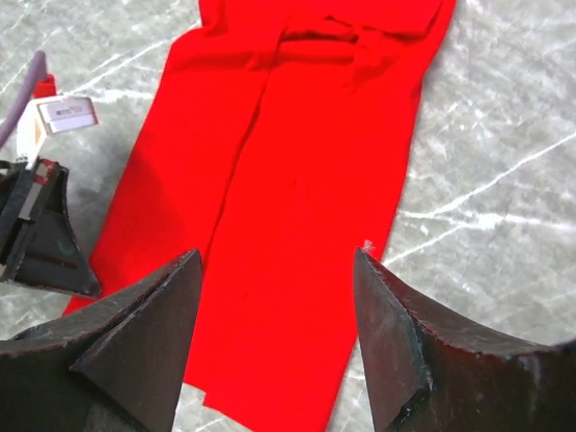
Q1. How far back from the lens is pixel (60, 183)?
A1. Maybe 33.1cm.

Q2. Of pixel (387, 396) and pixel (532, 32), which one is farther from the camera?
A2. Pixel (532, 32) is farther.

Q3. If I'm looking through this camera, how far away is pixel (463, 255)?
A3. Roughly 34.6cm from the viewpoint.

Q4. What depth does the camera see pixel (78, 54) at?
A4. Pixel (78, 54) sits about 43.4cm away.

Q5. Estimate the camera's range to pixel (45, 117).
A5. It's roughly 30.5cm from the lens.

